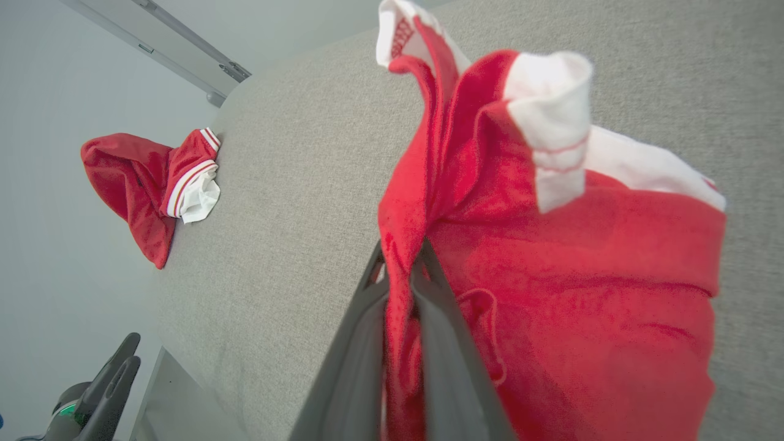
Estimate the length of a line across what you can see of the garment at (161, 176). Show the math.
True size ≈ 18.3 cm
Edge pixels: (115, 212), (215, 135)
Size in the image = √((215 - 115)² + (212 - 135)²) = 126 px
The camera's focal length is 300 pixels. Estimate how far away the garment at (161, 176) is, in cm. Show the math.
Distance from the camera = focal length · true size / size in the image = 300 · 18.3 / 126 = 43.6 cm
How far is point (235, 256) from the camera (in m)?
0.347
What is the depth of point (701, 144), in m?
0.148
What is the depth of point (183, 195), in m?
0.434
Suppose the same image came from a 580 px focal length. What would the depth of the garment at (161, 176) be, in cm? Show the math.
Distance from the camera = focal length · true size / size in the image = 580 · 18.3 / 126 = 84.2 cm
